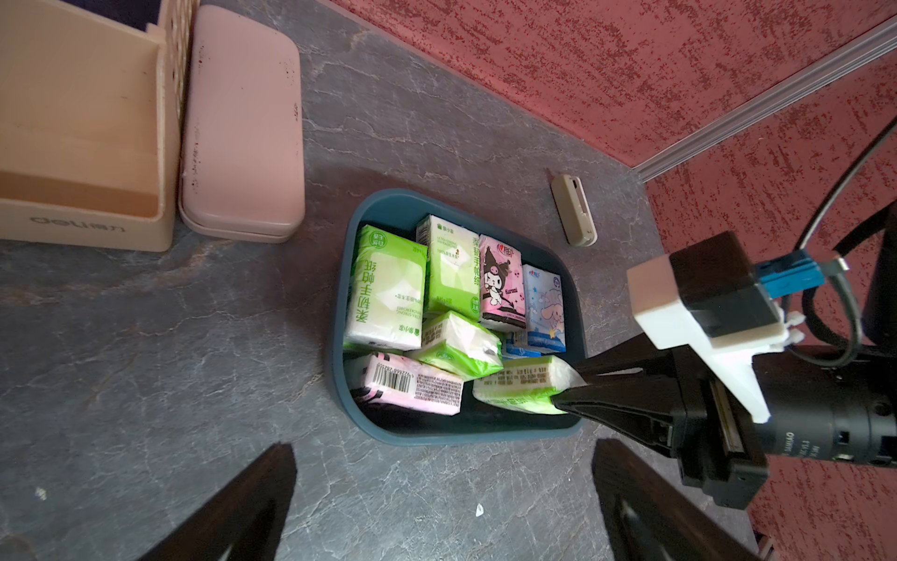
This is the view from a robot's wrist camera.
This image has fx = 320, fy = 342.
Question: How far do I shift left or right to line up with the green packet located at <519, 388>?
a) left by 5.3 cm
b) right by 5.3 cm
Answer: b

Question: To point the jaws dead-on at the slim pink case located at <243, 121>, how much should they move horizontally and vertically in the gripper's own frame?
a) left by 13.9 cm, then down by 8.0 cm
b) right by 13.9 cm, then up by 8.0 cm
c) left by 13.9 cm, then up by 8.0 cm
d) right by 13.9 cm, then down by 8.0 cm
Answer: c

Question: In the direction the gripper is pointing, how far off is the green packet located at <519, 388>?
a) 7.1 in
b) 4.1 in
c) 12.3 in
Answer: b

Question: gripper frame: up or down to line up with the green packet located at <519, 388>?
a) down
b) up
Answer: a

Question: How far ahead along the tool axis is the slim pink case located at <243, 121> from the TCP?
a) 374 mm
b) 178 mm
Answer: b

